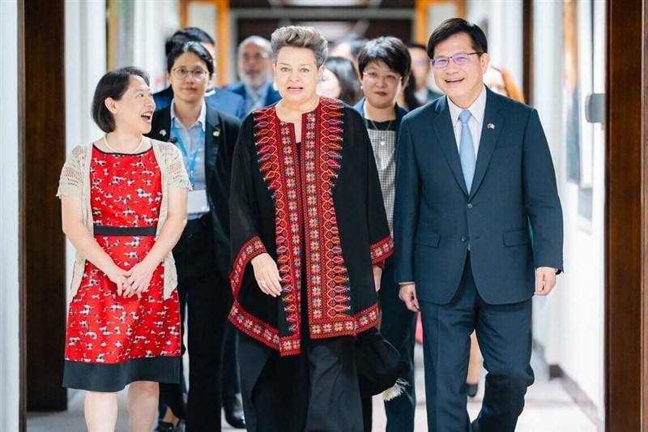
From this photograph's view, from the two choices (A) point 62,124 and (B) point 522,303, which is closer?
(B) point 522,303

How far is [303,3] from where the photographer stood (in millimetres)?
25680

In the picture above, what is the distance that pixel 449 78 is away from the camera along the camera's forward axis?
6197mm

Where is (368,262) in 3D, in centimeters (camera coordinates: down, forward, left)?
(16, 612, -16)

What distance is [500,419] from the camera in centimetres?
632

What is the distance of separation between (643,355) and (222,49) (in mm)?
17614

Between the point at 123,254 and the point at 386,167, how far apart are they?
136 cm

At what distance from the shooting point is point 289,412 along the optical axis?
6377 mm

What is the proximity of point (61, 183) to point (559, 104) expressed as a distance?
14.6 feet

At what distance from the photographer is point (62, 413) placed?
873 centimetres

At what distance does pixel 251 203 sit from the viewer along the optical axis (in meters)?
6.14

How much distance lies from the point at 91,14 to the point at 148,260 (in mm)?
3620

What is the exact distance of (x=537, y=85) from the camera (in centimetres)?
1079

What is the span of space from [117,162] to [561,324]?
14.3ft

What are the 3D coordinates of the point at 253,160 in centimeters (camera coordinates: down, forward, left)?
(-20, 614, 25)

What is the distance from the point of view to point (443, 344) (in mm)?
6206

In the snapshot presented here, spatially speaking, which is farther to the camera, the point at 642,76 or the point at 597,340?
the point at 597,340

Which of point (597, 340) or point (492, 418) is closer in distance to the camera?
point (492, 418)

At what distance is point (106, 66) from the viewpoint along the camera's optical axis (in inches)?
410

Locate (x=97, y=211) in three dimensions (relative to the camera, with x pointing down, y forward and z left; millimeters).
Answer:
(-17, 6224, 804)

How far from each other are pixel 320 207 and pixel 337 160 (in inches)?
7.3
